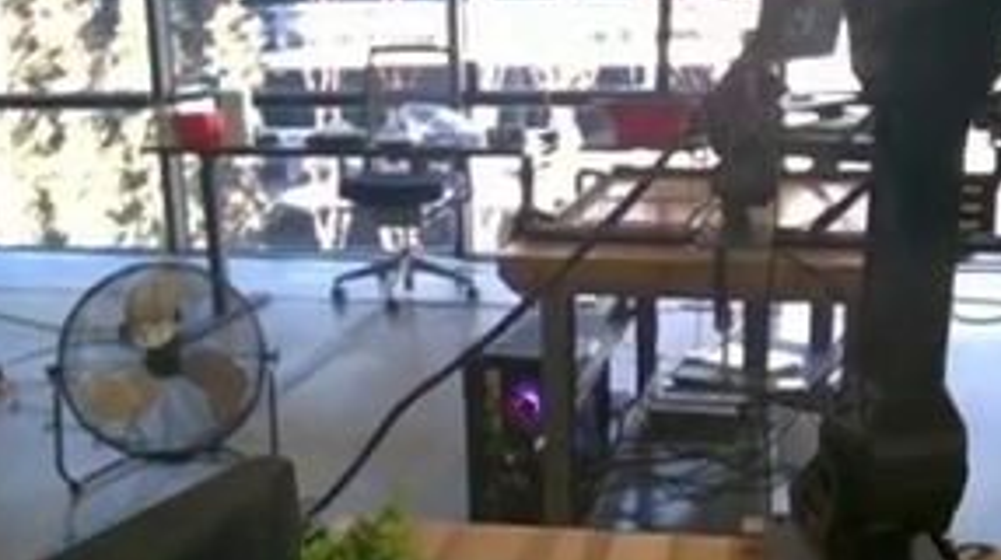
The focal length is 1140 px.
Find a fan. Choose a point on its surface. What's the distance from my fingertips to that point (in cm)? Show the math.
Where the fingertips would meet: at (707, 510), depth ≈ 11.0 cm
Fan: at (162, 348), depth ≈ 314.4 cm
Forward = object depth - fingertip depth = 314.4 - 11.0 = 303.4 cm
Right of the fingertips ≈ -123.2 cm
Down from the fingertips ≈ 8.2 cm
Total distance = sqrt(forward^2 + right^2 + down^2) = sqrt(303.4^2 + (-123.2)^2 + 8.2^2) = 327.6 cm
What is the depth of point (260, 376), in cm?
319.1
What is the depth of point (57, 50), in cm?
482.0
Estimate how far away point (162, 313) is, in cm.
320.5
